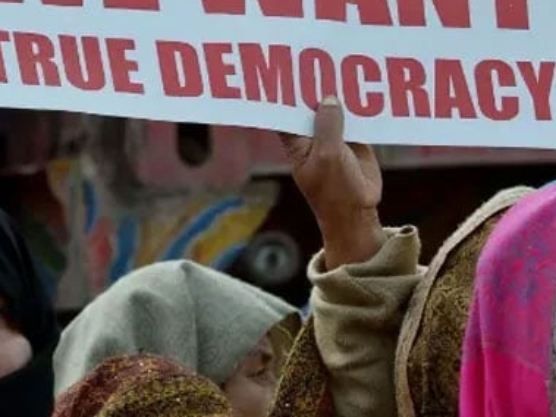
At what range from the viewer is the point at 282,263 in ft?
26.4

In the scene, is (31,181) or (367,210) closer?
(367,210)

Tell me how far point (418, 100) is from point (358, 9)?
0.16m

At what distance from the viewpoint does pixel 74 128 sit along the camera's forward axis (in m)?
7.94

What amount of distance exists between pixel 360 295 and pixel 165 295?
0.88m

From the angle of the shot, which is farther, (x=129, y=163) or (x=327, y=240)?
(x=129, y=163)

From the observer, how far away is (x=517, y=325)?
3597 mm

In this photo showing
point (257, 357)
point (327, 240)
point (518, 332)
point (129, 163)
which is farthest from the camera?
point (129, 163)

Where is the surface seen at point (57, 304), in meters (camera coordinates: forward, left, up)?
(7.92, 0.62, -0.27)

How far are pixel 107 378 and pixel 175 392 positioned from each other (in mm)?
132

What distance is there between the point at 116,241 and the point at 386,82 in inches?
153

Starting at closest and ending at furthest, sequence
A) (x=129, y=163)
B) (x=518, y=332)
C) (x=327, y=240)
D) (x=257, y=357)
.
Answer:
1. (x=518, y=332)
2. (x=327, y=240)
3. (x=257, y=357)
4. (x=129, y=163)

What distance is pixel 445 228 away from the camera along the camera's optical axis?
8.14 m

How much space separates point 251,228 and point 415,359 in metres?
3.96

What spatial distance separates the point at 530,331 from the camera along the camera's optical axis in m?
3.58

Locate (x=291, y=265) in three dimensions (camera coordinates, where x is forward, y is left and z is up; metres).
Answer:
(8.05, -0.04, -0.16)

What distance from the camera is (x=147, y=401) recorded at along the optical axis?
439 cm

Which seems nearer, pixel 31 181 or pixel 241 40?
pixel 241 40

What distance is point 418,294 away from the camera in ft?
13.6

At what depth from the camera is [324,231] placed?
4.23m

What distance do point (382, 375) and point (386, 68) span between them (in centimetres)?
46

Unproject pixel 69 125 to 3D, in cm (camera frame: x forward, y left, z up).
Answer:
(793, 58, 23)

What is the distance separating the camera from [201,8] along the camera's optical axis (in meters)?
4.18
